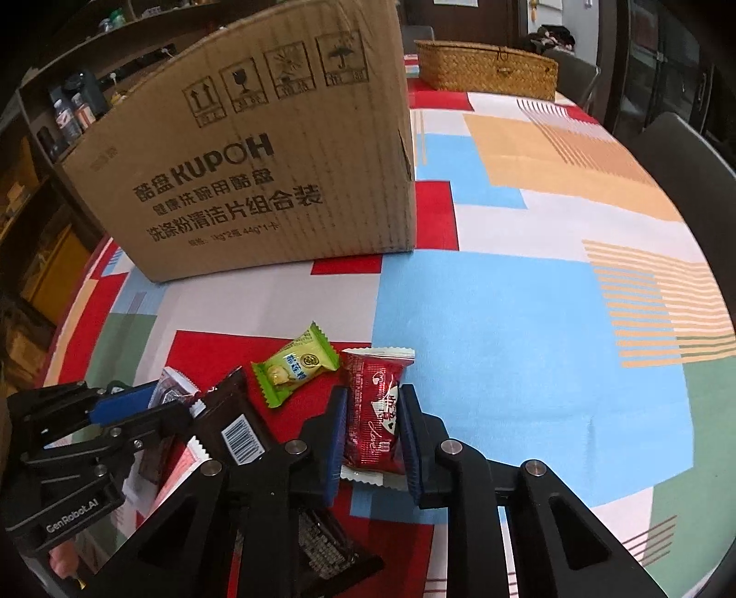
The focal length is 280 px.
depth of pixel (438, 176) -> 22.0cm
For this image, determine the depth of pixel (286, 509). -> 5.2cm
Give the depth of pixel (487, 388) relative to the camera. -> 12.8cm
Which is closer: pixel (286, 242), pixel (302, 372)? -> pixel (302, 372)
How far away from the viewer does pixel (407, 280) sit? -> 16.8cm
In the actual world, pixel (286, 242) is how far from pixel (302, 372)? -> 8.2cm
